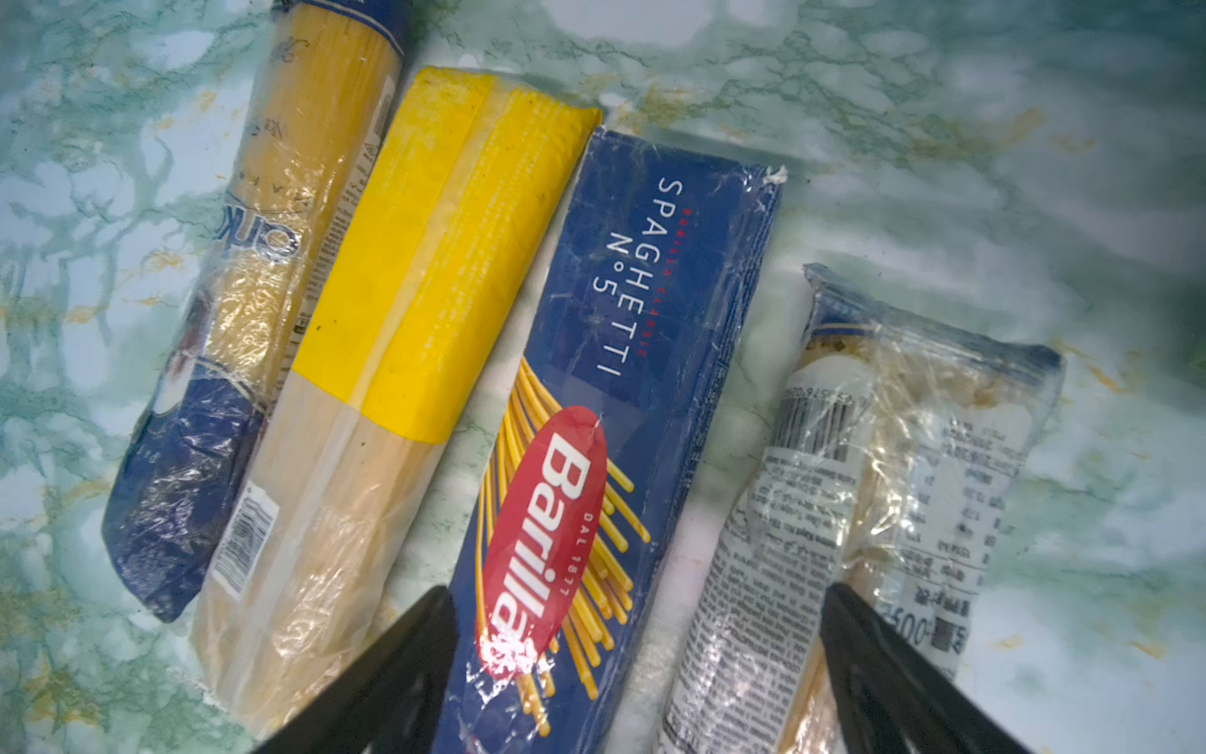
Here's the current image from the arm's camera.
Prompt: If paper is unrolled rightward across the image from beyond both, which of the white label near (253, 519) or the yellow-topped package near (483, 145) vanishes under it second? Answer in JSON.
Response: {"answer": "the yellow-topped package"}

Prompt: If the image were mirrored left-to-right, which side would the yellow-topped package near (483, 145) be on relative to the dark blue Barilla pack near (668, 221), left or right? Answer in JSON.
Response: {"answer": "right"}

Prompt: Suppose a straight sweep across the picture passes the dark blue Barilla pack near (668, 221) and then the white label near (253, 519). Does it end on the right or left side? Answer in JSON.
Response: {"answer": "left"}

